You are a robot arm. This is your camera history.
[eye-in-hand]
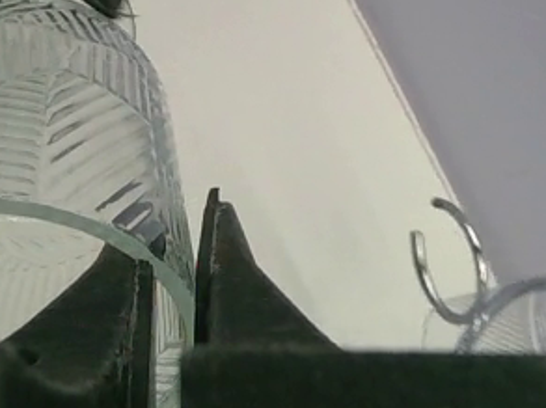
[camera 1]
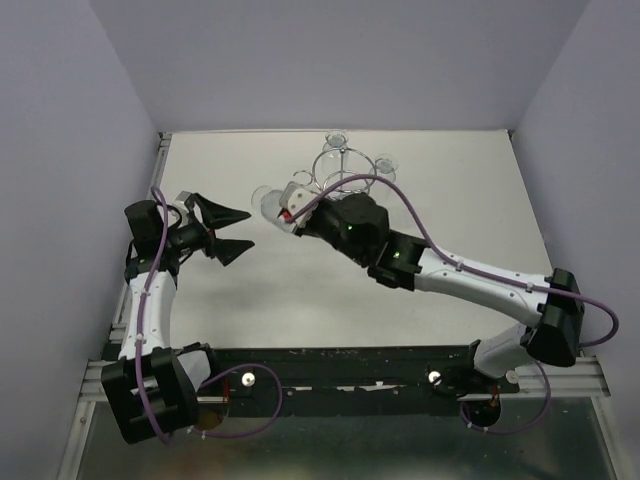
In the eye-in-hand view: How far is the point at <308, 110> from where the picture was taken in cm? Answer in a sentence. Measured from the camera, the point at <308, 110> is 62.2 centimeters away.
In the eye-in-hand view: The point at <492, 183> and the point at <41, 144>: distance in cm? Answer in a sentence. The estimated distance from the point at <41, 144> to the point at <492, 183> is 63.5 centimeters.
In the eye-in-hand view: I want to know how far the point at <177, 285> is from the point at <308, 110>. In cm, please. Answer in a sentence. Going straight from the point at <177, 285> to the point at <308, 110> covers 52.6 centimeters.
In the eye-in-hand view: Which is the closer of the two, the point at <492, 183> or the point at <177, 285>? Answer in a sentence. Comparing how far the point at <492, 183> and the point at <177, 285> are from the camera, the nearer is the point at <177, 285>.
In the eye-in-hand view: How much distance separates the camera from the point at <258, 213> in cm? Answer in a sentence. The scene depth at the point at <258, 213> is 54.7 centimeters.
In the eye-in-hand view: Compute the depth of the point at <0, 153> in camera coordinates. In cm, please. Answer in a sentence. The scene depth at the point at <0, 153> is 10.4 centimeters.
